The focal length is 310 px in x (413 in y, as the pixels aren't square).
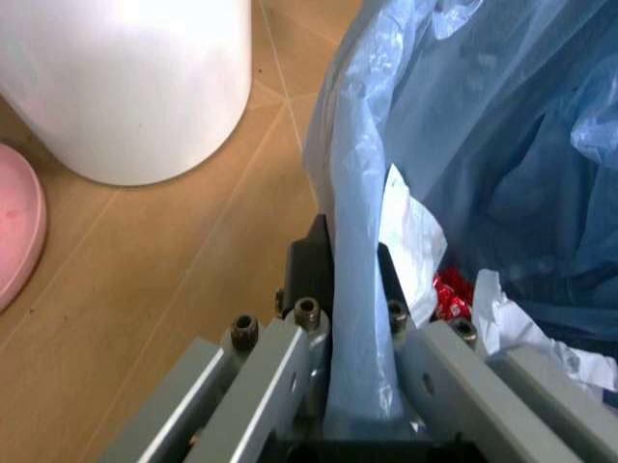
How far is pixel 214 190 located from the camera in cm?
46.0

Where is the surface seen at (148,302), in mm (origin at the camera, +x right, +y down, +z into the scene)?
(-202, 67, 397)

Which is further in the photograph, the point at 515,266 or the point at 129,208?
the point at 129,208

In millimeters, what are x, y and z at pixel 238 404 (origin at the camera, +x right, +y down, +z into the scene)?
(-14, 27, 66)

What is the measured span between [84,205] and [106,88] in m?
0.174

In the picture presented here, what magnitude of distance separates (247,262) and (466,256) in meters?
0.278

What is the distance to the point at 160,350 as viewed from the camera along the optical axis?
381 millimetres

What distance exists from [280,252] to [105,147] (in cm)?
23.8

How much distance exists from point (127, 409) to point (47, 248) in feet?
0.644

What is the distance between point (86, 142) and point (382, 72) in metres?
0.396

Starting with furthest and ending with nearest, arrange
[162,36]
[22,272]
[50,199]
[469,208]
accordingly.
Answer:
[50,199], [22,272], [162,36], [469,208]

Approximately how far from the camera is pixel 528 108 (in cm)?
17.0

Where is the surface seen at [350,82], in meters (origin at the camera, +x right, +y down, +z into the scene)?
(0.014, -0.036, 0.099)

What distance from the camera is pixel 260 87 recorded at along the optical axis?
1.756 ft

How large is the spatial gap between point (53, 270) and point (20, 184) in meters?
0.093

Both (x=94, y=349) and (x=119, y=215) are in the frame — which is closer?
(x=94, y=349)

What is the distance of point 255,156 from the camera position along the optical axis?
488 mm

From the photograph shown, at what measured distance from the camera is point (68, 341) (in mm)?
371

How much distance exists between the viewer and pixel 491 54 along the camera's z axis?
15.2 cm

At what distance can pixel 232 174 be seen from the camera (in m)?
0.473

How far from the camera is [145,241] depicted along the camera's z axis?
42.2 centimetres

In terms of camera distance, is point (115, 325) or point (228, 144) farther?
point (228, 144)

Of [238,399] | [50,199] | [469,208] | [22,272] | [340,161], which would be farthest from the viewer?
[50,199]
